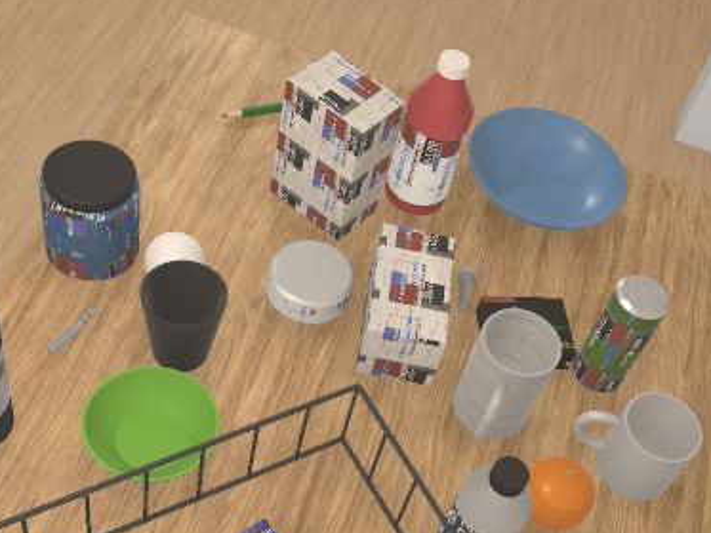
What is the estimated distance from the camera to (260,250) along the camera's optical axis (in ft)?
3.658

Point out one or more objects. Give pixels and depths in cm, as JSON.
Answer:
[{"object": "bottle", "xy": [487, 516], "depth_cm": 84.0}, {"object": "mug", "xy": [654, 433], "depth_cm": 102.6}, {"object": "box", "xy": [334, 143], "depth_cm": 105.8}]

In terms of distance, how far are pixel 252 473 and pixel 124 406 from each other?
12.7cm

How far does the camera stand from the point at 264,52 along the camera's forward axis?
4.296ft

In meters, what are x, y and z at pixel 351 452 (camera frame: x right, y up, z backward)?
(-0.003, -0.169, -0.974)

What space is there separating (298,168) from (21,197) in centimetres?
125.0

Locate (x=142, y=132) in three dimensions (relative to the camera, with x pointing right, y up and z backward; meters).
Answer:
(-0.227, 0.142, -1.192)

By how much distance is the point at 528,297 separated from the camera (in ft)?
3.603

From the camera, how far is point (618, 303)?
0.980 meters

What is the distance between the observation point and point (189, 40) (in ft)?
4.261

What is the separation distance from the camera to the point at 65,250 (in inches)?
40.14

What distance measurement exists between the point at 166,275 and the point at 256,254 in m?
0.146

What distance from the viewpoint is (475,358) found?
96.7cm

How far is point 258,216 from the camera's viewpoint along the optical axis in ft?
3.754
